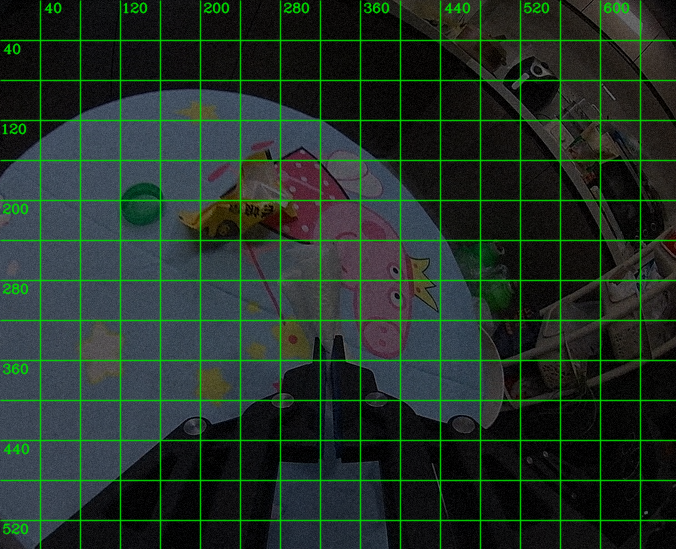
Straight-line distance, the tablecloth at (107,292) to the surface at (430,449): 19.9 cm.
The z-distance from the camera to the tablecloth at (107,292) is 13.9 cm.
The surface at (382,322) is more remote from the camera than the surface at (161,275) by 7.0 cm.
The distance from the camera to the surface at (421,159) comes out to 137.0 cm.
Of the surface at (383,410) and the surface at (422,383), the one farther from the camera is the surface at (422,383).
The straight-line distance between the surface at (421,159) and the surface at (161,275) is 147.2 cm.
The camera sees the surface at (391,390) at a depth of 20.9 cm.
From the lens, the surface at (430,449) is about 6.4 cm away.
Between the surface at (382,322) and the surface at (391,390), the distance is 5.9 cm.
